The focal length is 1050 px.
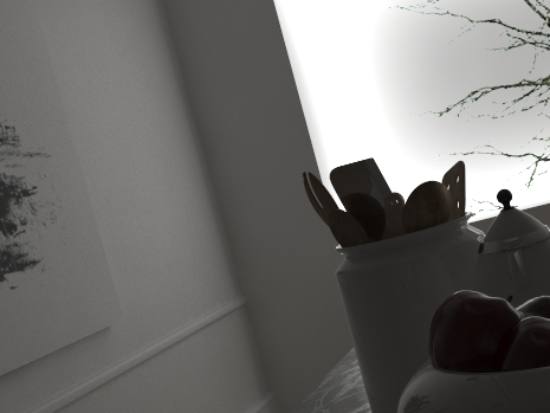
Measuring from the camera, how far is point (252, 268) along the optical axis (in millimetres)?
4387

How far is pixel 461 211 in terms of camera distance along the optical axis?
1.14 meters

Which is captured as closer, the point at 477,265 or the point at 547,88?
the point at 477,265

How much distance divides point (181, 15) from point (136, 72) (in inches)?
20.5

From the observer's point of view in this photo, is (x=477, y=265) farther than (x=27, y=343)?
No

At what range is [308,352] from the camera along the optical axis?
4.35 meters

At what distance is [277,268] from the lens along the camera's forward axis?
14.3 feet

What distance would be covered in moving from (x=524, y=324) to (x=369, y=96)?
4.02 m

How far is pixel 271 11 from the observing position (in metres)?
4.26

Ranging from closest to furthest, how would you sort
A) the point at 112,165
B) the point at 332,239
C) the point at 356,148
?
the point at 112,165, the point at 332,239, the point at 356,148

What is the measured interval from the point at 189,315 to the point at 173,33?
4.04 feet

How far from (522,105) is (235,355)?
159 centimetres

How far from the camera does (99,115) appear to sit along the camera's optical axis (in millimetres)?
3587

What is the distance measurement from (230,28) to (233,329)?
121 centimetres

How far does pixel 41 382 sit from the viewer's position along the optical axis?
286cm

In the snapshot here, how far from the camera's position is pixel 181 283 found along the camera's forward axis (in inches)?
152

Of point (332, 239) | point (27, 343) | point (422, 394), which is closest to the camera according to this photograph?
point (422, 394)

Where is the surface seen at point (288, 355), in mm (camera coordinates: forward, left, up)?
(4378, -55, -622)

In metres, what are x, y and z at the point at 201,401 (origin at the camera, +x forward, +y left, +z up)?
(3.76, 0.26, -0.69)

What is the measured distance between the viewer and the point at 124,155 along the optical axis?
12.1 ft

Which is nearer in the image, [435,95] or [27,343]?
[27,343]

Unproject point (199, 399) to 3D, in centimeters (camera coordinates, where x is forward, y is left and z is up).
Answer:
(375, 27, -68)

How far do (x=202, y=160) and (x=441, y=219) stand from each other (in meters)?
3.30
